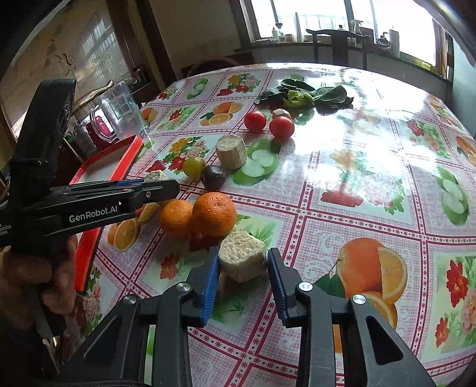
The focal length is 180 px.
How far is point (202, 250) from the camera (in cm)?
14.9
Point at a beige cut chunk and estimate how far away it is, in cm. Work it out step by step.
Pixel: (242, 253)
Endpoints: (218, 256), (265, 256)
Size in pixels = 265 - 218 = 47 px
Actual size ~ 2.8 cm
Depth = focal length * actual size / size in pixels = 180 * 2.8 / 47 = 10.7 cm
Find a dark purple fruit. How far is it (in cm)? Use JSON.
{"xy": [212, 176], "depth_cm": 17.8}
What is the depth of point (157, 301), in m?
0.069
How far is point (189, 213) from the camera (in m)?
0.148
